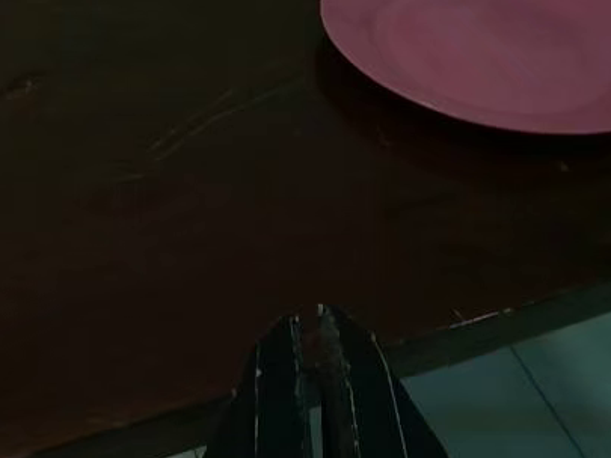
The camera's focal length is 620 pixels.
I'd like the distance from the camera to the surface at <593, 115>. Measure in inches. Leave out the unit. 12.0
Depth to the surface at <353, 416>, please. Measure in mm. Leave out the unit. 78
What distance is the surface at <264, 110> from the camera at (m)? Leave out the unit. 0.307
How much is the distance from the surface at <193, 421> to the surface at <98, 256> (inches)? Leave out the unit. 3.1
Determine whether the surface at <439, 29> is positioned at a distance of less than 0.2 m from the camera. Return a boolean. False
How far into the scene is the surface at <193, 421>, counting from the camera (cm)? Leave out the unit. 20.1
